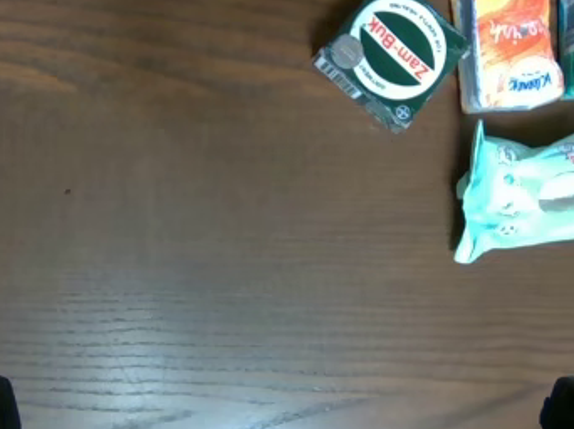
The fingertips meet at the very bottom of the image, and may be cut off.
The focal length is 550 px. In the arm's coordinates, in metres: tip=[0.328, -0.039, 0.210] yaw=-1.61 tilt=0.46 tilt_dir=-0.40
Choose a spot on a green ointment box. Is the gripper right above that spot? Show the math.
Green ointment box: pixel (396, 49)
Where the gripper would land: (206, 266)
Gap right in the picture: about 0.099 m
Gap up in the picture: about 0.121 m
Picture right, in the arm's axes = (cos(yaw), sin(yaw)) = (cos(-1.61), sin(-1.61)) = (-0.039, -0.999)
Picture up, in the arm's axes = (-sin(yaw), cos(yaw)) = (0.999, -0.039)
Move = gap right * picture right + gap up * picture up = 0.099 * (-0.039, -0.999) + 0.121 * (0.999, -0.039) = (0.117, -0.104) m
Goal = tip + move = (0.328, -0.039) + (0.117, -0.104) = (0.445, -0.143) m
Length of the move = sqrt(0.117^2 + (-0.104)^2) = 0.157 m
Lined up (within 0.02 m)? 0.157 >= 0.02, so no
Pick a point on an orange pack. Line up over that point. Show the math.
Orange pack: pixel (500, 5)
Where the gripper would land: (206, 266)
Gap right in the picture: about 0.156 m
Gap up in the picture: about 0.147 m
Picture right, in the arm's axes = (cos(yaw), sin(yaw)) = (cos(-1.61), sin(-1.61)) = (-0.039, -0.999)
Picture up, in the arm's axes = (-sin(yaw), cos(yaw)) = (0.999, -0.039)
Move = gap right * picture right + gap up * picture up = 0.156 * (-0.039, -0.999) + 0.147 * (0.999, -0.039) = (0.141, -0.162) m
Goal = tip + move = (0.328, -0.039) + (0.141, -0.162) = (0.469, -0.201) m
Length of the move = sqrt(0.141^2 + (-0.162)^2) = 0.215 m
Lined up to begin with (within 0.02 m)? 0.215 >= 0.02, so no
